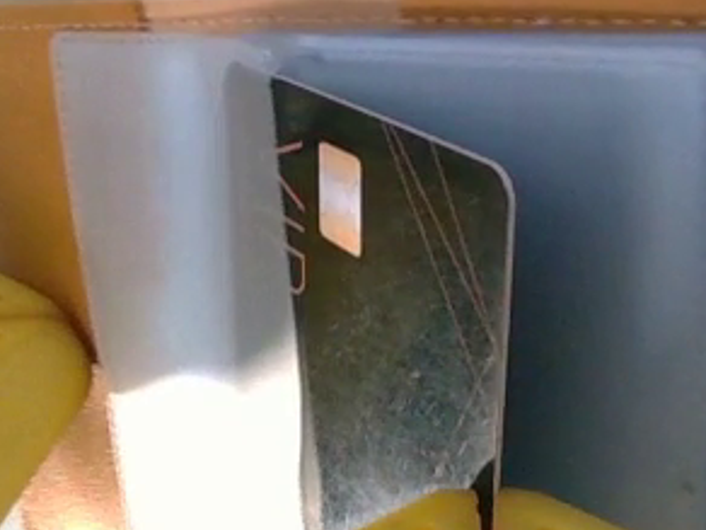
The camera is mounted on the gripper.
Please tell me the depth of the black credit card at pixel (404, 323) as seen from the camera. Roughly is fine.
Close to 4 in.
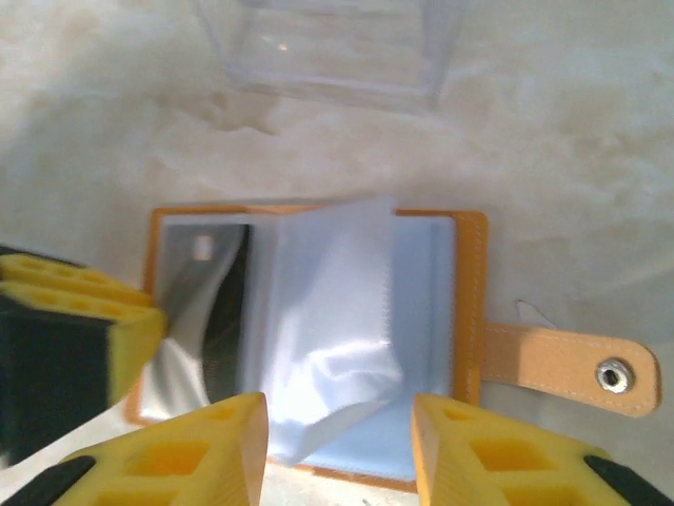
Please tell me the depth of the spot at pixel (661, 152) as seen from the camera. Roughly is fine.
Close to 6 in.
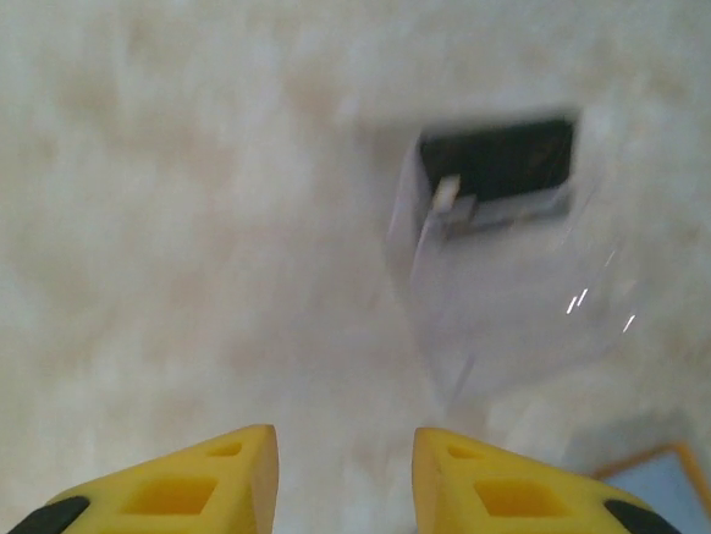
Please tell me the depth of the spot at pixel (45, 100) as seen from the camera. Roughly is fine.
Close to 11 in.
